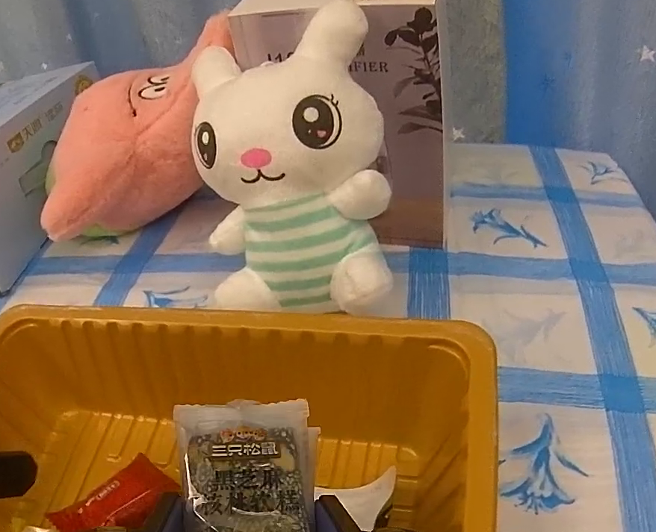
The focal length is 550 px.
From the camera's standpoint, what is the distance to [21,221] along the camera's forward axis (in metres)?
0.448

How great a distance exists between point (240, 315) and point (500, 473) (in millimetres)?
153

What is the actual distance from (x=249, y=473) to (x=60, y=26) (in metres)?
0.736

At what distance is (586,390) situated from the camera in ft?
0.971

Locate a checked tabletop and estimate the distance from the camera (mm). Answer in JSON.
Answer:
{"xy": [610, 395], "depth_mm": 291}

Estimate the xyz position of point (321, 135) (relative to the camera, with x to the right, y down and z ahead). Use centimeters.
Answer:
(-0.2, -7.2, 30.1)

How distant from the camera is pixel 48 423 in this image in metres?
0.298

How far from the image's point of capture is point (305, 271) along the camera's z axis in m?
0.330

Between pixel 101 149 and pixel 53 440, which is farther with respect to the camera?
pixel 101 149

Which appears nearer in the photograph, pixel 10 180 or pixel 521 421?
pixel 521 421

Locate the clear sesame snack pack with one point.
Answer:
(247, 530)

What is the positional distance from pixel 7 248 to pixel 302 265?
0.280 meters

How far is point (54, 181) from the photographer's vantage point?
1.425 ft

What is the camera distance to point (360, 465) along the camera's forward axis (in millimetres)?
268

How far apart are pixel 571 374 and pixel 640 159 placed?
33.4 cm

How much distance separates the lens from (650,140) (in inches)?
19.84

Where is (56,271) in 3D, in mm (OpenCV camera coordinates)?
(-233, -1, 446)

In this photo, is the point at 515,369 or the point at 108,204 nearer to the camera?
the point at 515,369

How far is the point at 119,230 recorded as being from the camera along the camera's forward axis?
46.2 cm
